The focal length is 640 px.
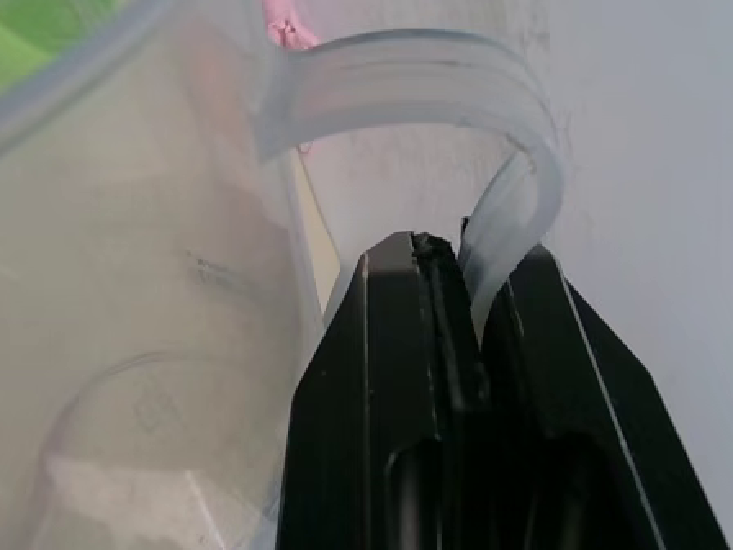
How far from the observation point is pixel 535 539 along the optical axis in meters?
0.07

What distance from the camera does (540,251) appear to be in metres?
0.07

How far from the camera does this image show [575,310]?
67mm

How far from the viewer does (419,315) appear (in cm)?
6.7

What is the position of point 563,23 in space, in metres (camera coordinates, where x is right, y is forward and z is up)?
(0.170, 0.536, 0.216)

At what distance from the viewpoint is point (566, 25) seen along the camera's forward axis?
0.54 m

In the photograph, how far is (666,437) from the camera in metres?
0.06

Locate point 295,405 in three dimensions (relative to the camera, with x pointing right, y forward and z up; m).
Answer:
(-0.007, 0.063, -0.013)

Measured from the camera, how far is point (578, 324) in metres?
0.07

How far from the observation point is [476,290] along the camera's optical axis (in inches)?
2.86

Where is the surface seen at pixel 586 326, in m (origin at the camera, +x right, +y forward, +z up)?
(0.023, 0.066, -0.005)

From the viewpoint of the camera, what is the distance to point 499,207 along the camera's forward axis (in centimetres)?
7.3
